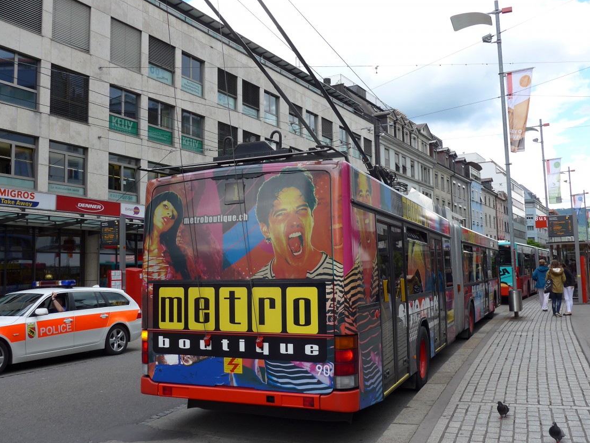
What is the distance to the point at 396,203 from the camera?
6.74 m

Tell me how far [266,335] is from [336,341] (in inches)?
27.3

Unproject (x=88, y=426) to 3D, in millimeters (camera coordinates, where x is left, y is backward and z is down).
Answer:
(2323, -6027, 2300)

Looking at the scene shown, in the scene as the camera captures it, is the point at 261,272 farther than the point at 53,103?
No

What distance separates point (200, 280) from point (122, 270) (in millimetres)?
13356

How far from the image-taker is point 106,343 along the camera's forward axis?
1139 cm

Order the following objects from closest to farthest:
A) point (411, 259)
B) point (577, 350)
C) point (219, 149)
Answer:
point (411, 259), point (577, 350), point (219, 149)

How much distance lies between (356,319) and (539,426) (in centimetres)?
228

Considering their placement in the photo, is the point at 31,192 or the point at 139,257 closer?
the point at 31,192

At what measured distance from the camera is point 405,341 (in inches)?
262

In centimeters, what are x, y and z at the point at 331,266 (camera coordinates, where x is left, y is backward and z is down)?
(-34, -489, 41)

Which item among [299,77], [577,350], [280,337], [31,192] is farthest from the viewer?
[299,77]

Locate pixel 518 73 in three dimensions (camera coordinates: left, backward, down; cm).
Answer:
(-732, -1750, -486)

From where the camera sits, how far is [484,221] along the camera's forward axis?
7154 cm

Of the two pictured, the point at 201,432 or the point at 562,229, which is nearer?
the point at 201,432

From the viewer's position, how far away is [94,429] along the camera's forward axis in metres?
5.90

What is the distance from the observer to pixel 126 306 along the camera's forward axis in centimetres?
1213

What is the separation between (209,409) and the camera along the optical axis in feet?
18.0

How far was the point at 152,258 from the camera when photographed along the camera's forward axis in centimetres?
576

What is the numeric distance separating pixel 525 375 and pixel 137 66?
20.4 meters

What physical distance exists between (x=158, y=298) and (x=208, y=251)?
803 millimetres

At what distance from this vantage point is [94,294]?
453 inches

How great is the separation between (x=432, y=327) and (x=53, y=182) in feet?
53.1
